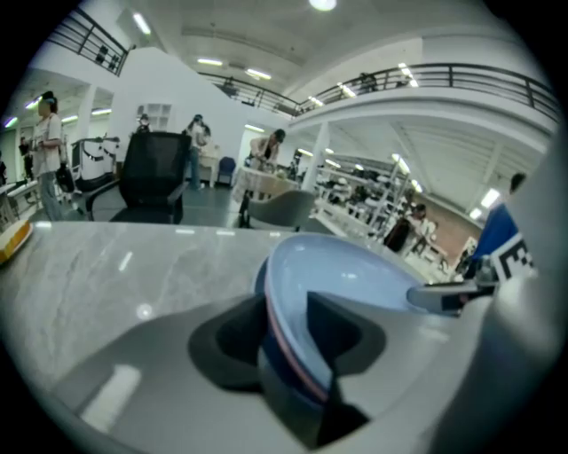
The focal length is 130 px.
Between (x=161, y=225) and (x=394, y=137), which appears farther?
(x=394, y=137)

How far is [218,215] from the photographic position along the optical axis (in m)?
1.949

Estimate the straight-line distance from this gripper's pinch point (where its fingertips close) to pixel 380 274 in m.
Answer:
0.138

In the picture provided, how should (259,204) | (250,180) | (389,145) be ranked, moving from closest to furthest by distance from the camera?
(259,204), (250,180), (389,145)

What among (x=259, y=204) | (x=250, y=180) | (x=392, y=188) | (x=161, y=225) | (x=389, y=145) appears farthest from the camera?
(x=389, y=145)

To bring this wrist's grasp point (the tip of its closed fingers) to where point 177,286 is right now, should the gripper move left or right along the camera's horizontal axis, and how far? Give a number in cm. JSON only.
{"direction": "left", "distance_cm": 13.2}

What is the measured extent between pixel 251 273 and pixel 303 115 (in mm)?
4868

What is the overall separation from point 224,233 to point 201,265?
0.296 ft

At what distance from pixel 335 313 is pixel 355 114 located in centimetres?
318.3

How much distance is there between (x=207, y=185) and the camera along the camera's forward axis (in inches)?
119.29

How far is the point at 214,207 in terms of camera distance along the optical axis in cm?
213.9

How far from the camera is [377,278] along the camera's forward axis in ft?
0.521

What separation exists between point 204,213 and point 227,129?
2427mm

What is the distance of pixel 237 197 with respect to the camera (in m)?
1.369

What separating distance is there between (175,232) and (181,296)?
135 millimetres

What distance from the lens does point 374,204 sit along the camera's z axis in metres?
1.857

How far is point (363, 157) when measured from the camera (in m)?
2.000

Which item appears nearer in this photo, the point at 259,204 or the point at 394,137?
the point at 259,204

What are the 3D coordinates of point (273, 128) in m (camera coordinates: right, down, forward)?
(-0.437, -3.740, 4.305)

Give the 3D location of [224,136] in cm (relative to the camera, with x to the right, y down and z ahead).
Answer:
(-151.8, -228.6, 280.4)

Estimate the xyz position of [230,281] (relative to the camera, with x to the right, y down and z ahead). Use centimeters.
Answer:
(-7.0, 6.9, 15.6)

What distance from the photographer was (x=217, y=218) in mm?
1861

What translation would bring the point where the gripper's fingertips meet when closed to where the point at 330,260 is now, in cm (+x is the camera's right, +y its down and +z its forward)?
(5.0, -1.1, 5.5)

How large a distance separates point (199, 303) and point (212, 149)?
366.9cm

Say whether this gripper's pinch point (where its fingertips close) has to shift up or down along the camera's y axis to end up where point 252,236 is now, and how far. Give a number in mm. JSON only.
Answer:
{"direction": "up", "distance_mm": 36}

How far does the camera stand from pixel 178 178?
2.291 feet

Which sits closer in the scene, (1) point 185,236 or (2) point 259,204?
(1) point 185,236
